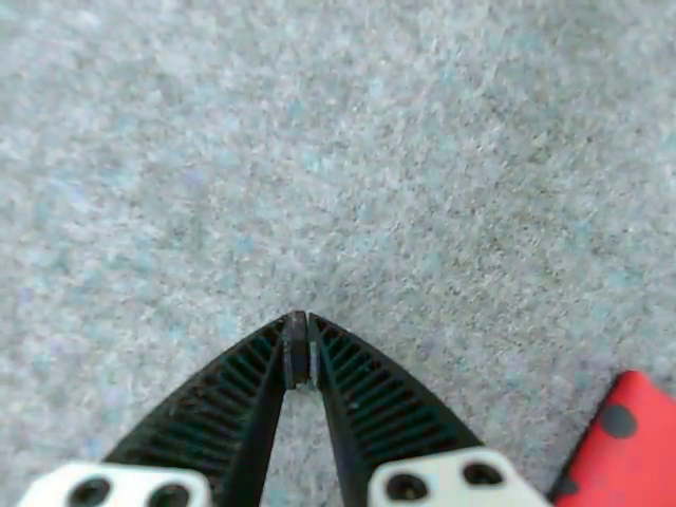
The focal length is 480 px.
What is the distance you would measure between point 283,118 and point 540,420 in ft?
0.397

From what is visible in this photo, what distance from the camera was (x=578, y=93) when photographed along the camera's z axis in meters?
0.140

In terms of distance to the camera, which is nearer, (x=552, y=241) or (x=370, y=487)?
(x=370, y=487)

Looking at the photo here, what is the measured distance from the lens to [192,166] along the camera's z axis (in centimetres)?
12.7

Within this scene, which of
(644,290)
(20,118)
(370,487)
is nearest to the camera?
(370,487)

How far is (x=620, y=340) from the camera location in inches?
6.01

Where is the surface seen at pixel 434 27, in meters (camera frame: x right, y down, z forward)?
(0.030, -0.060, 0.131)

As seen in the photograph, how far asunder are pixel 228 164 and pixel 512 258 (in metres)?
0.087

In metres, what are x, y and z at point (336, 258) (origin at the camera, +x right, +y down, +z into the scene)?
(0.003, 0.003, 0.135)

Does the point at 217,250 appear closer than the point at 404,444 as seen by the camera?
No

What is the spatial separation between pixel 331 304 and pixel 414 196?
39 millimetres

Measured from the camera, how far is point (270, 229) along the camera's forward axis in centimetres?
13.2

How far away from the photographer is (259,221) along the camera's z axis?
5.16 inches

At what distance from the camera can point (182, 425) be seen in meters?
0.088

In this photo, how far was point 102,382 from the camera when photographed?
130mm

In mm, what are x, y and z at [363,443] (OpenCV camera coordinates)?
(7, 34, 83)

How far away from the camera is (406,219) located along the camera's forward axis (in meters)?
0.137

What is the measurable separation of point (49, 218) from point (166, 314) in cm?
3.8

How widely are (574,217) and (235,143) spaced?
102 mm

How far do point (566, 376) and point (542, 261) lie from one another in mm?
38

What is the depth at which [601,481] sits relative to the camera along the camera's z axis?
0.144m

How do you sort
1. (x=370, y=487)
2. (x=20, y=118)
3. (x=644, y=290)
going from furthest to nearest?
1. (x=644, y=290)
2. (x=20, y=118)
3. (x=370, y=487)

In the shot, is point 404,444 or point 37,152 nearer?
point 404,444
